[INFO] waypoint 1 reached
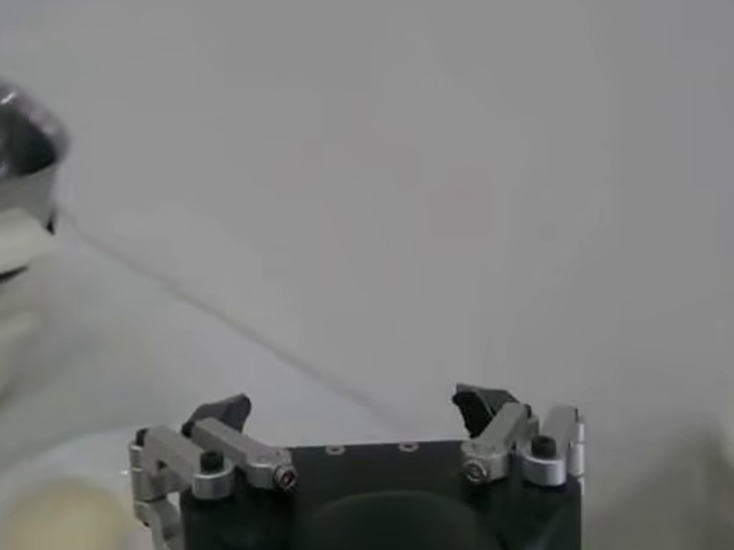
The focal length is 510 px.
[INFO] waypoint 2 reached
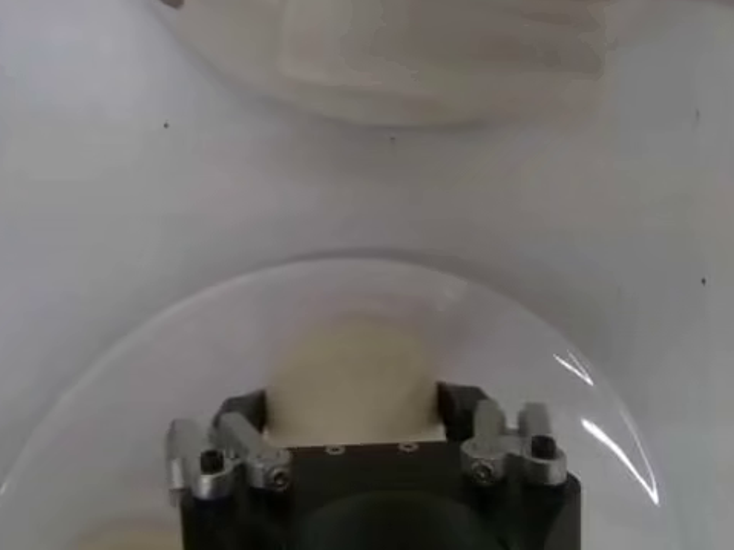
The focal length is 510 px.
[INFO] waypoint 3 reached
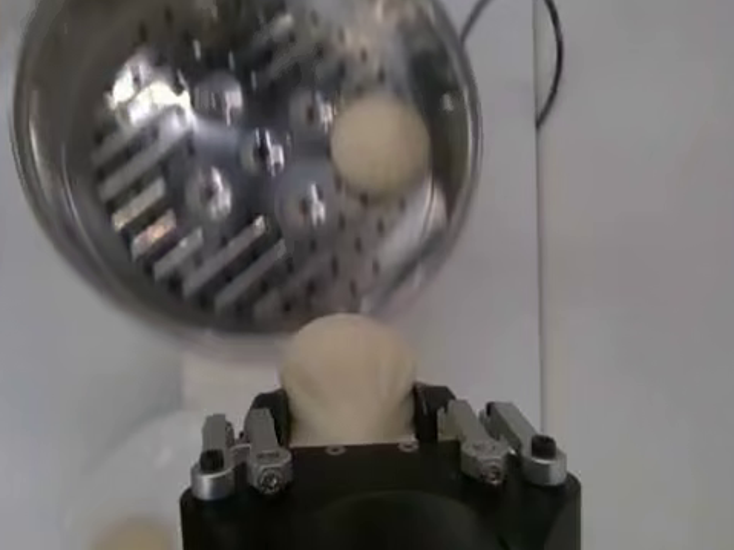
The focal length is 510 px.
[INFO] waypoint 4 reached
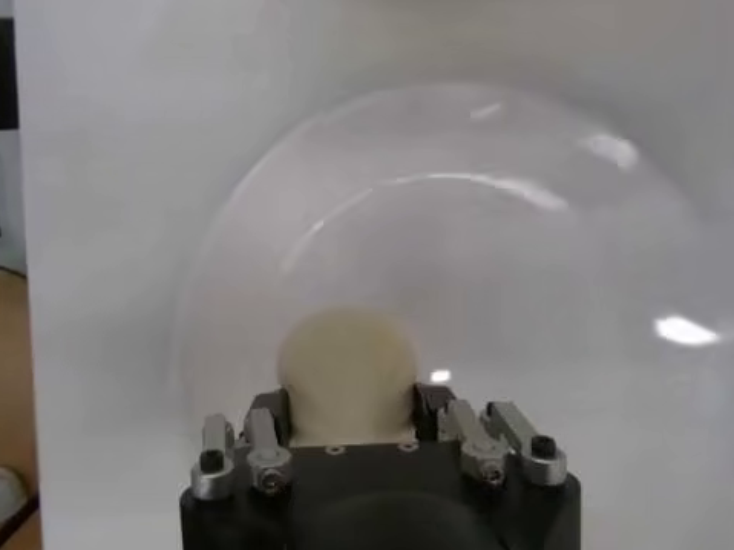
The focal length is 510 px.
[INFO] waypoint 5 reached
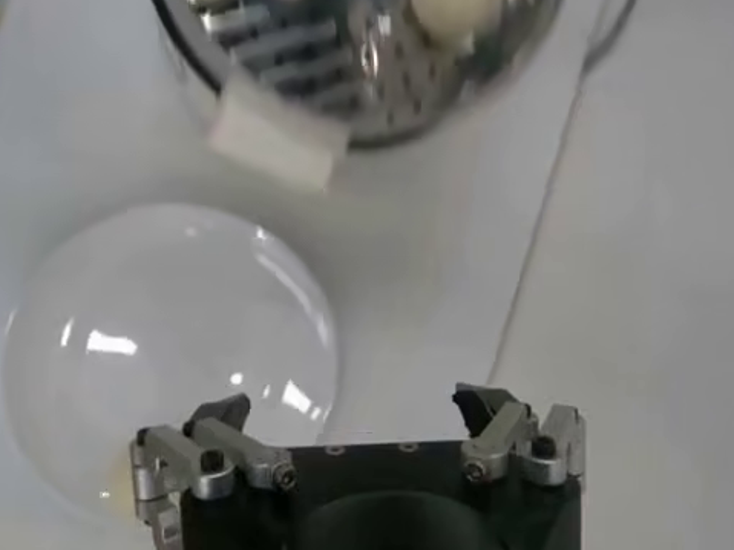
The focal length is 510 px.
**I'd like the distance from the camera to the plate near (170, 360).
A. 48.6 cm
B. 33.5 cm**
A

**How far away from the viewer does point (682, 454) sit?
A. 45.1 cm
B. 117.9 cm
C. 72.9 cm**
C

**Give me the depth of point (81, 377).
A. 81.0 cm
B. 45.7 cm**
B

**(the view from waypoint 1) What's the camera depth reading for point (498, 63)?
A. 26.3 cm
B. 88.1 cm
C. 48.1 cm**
C

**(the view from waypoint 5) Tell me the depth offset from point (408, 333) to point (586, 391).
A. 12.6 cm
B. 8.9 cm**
B

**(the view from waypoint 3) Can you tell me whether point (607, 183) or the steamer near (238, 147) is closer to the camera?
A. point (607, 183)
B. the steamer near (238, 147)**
B

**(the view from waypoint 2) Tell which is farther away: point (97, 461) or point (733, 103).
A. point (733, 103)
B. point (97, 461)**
A

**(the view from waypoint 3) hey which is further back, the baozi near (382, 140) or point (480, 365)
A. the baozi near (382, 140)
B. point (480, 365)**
B

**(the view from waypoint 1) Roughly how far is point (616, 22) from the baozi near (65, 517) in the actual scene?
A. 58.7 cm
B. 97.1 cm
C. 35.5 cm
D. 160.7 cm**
A

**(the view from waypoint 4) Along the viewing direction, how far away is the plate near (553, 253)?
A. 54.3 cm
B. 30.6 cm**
B

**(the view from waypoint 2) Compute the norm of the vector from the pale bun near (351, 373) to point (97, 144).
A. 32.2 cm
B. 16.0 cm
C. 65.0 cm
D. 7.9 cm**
B

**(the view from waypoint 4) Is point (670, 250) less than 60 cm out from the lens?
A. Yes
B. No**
A

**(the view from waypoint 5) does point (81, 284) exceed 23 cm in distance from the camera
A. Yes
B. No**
A

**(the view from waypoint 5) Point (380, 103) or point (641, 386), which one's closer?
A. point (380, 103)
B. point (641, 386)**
A

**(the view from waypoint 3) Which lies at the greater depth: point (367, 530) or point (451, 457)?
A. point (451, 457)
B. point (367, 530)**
A

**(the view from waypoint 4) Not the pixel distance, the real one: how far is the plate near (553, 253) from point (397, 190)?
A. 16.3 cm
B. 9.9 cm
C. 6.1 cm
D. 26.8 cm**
B

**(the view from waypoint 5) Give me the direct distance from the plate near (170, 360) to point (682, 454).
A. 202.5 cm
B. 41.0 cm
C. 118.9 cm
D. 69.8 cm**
D

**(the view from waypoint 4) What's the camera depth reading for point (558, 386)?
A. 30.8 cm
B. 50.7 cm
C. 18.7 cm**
A

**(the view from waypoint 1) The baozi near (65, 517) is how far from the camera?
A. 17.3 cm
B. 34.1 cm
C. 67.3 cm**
B

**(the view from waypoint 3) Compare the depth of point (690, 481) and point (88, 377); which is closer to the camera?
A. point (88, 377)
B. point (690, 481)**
A

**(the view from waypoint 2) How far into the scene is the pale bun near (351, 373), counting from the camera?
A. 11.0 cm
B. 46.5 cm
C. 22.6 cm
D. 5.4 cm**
C

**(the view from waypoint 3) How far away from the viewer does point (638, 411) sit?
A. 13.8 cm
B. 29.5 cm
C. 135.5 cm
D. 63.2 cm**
D

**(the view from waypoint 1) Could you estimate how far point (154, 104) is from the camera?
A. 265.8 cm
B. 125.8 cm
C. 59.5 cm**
C

